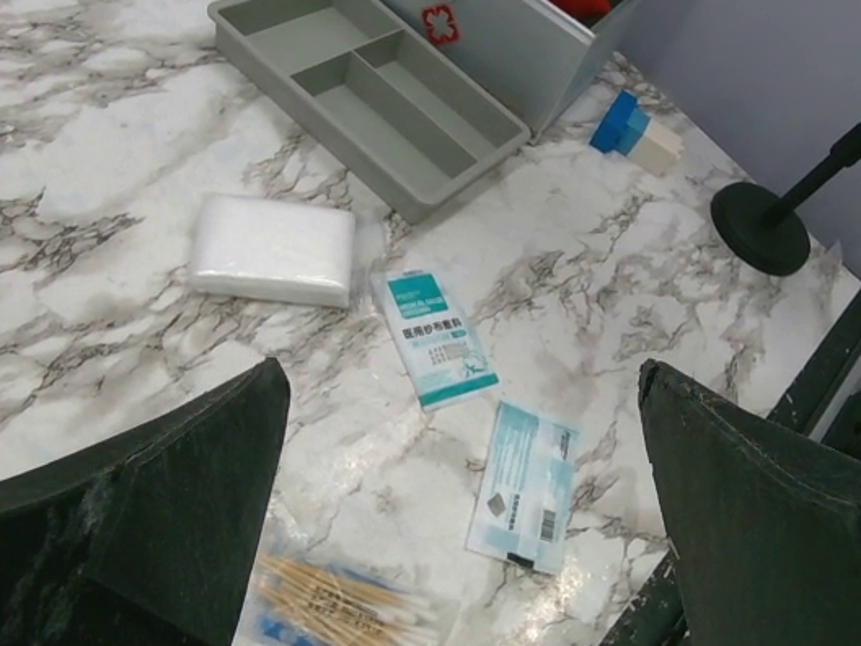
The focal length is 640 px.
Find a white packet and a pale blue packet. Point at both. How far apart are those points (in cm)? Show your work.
White packet: at (437, 343), depth ~ 43.0 cm
Pale blue packet: at (521, 517), depth ~ 38.7 cm
Difference in the image plane ~ 11.6 cm
Depth difference = 43.0 - 38.7 = 4.3 cm
Total distance = sqrt(difference in the image plane**2 + depth difference**2) = sqrt(11.6**2 + 4.3**2) = 12.4 cm
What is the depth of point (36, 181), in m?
0.39
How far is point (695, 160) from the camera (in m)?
0.67
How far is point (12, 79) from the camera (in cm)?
42.3
